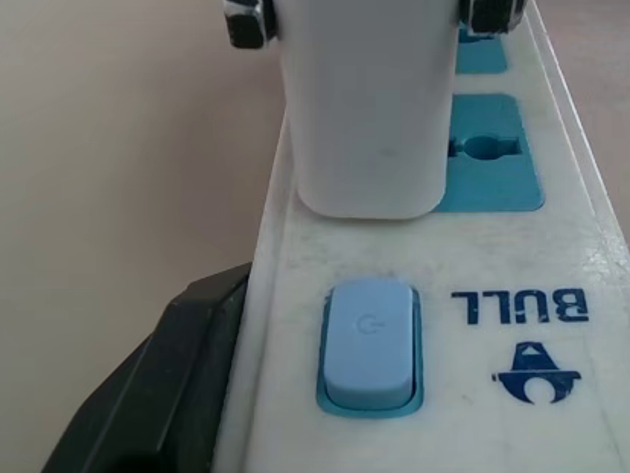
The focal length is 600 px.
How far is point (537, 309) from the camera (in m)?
0.083
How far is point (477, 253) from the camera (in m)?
0.091
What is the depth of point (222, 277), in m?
0.094
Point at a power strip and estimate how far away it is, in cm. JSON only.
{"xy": [460, 390], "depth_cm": 7.4}
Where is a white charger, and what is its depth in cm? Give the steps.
Pixel: (364, 40)
Opposite edges: (280, 45), (455, 45)
Apparent size = 455 - 280 = 175 px
Real size: about 2.2 cm
Distance from the camera = focal length * real size / apparent size = 600 * 2.2 / 175 = 7.5 cm
